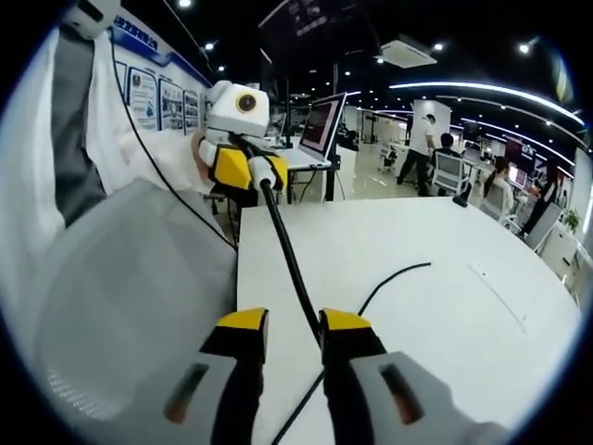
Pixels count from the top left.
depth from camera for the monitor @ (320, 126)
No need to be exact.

Roughly 665 millimeters.

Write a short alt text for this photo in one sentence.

Yellow-tipped gripper fingers reach over a white table with black cables on it, while people work in an office behind.

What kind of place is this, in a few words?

A modern open-plan office

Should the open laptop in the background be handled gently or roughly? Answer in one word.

Gently

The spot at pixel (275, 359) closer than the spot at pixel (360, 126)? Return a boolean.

true

